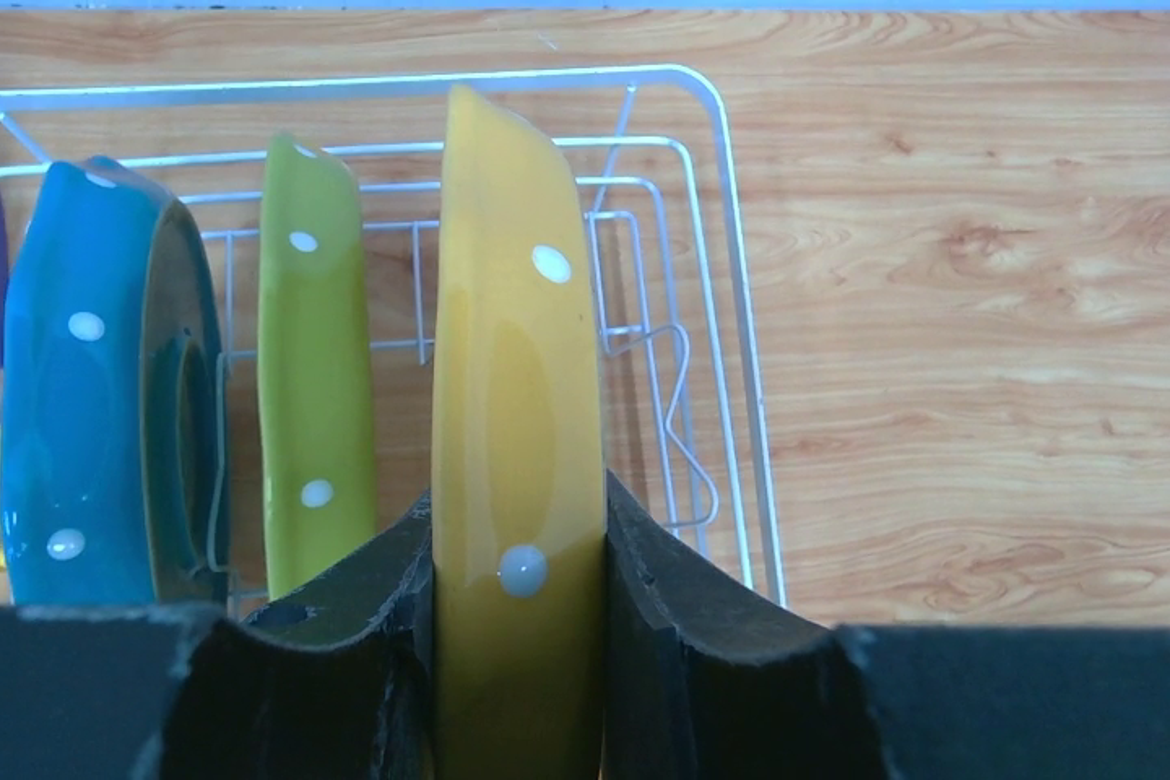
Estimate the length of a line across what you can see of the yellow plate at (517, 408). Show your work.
True size: about 2.5 cm
Edge pixels: (431, 433), (600, 433)
Size in the image = 600 - 431 = 169 px
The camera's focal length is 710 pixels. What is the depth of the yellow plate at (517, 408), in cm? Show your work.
Depth = focal length * true size / size in the image = 710 * 2.5 / 169 = 10.5 cm
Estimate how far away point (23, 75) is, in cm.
37.4
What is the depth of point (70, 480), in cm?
15.6
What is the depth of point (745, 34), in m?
0.411
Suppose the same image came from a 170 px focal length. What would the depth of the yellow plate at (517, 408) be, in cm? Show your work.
Depth = focal length * true size / size in the image = 170 * 2.5 / 169 = 2.5 cm
